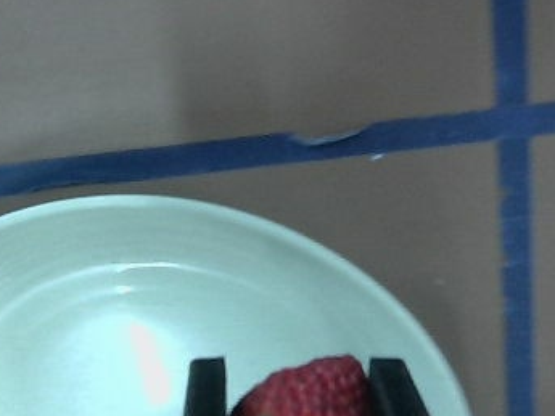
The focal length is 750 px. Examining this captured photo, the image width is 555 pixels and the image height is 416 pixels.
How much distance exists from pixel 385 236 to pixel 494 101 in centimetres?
5.1

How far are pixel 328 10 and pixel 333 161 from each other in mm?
43

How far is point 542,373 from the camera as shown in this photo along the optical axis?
0.251m

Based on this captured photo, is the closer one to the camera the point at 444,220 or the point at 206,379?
the point at 206,379

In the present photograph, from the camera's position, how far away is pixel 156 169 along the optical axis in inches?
8.75

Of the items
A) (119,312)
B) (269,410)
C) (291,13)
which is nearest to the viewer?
(269,410)

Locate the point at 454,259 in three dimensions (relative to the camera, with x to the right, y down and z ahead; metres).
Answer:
(0.055, 0.016, 0.235)

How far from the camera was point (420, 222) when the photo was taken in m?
0.231

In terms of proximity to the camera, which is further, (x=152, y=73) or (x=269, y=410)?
(x=152, y=73)

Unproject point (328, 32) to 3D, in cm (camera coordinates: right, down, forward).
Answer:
(1.4, -4.9, 21.1)

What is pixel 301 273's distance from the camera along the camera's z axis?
0.218 m

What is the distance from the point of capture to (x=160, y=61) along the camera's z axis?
0.212 metres

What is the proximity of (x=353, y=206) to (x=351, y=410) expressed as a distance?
9.7 cm

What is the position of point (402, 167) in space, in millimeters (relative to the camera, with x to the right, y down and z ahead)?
(37, -12, 225)

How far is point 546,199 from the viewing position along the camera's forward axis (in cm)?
23.0

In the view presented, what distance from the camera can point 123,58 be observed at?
0.211 m

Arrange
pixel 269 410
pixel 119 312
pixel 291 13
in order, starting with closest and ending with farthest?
pixel 269 410 < pixel 291 13 < pixel 119 312

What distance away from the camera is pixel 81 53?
210 millimetres

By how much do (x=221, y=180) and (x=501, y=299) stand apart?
0.316ft

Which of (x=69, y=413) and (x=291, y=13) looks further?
(x=69, y=413)

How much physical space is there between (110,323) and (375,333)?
0.081 m

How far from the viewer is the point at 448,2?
0.689ft

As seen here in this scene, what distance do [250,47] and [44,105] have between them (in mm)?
61
